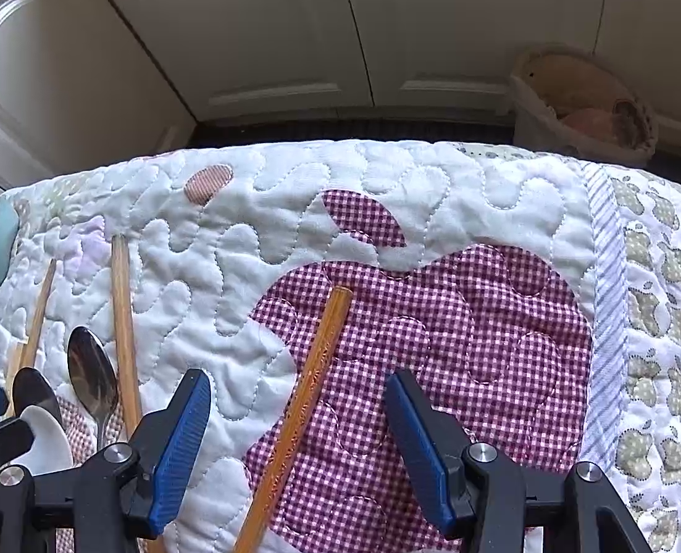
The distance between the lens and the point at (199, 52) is 67.5 cm.
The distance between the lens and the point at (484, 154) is 15.0 cm.
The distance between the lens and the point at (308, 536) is 10.7 cm.
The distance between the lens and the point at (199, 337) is 14.6 cm.
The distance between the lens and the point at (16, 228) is 21.2 cm.
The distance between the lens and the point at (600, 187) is 13.5 cm.
